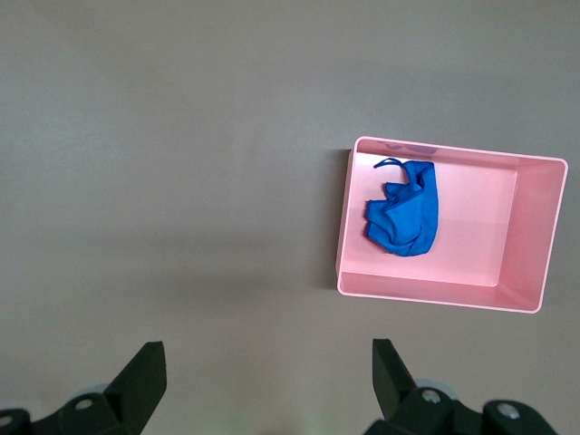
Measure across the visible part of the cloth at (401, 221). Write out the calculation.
Actual size ≈ 16.1 cm
Edge pixels: (398, 254), (408, 161)
Apparent size = √((408 − 398)² + (254 − 161)²) = 94 px
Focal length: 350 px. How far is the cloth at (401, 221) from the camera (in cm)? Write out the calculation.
Depth = focal length × actual size ÷ apparent size = 350 × 16.1 ÷ 94 = 59.9 cm
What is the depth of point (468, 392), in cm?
66.7
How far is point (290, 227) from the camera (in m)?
0.630
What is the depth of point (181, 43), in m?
0.593
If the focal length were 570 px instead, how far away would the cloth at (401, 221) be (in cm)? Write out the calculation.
Depth = focal length × actual size ÷ apparent size = 570 × 16.1 ÷ 94 = 97.6 cm
